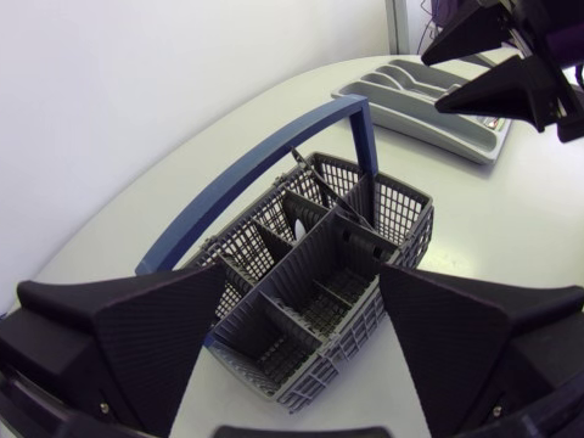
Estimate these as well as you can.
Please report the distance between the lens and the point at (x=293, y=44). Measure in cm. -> 76.6 centimeters.
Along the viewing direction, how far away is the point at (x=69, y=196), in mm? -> 511 millimeters.
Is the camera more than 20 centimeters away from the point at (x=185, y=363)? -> No.
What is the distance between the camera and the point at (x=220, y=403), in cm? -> 25.9 centimeters.
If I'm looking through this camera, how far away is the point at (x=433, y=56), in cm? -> 17.3 centimeters.
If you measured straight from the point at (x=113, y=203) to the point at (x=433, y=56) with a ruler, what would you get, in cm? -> 68.7 centimeters.
